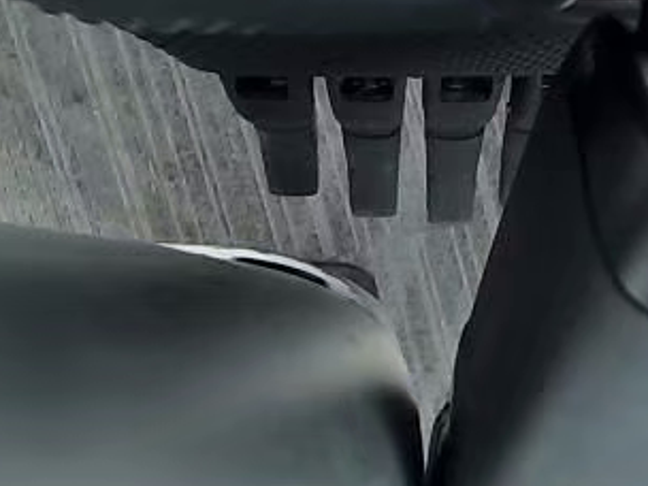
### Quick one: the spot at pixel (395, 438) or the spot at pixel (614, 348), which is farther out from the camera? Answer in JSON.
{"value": "spot at pixel (395, 438)"}

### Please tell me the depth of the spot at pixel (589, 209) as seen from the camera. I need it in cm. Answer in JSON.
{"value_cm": 6}

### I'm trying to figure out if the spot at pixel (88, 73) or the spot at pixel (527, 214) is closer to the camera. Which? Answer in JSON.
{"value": "spot at pixel (527, 214)"}

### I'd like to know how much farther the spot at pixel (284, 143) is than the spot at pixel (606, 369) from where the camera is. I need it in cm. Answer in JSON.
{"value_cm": 9}

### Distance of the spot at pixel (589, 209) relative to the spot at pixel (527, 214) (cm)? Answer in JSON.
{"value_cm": 1}

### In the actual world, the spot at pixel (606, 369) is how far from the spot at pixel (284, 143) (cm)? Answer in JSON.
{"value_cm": 11}

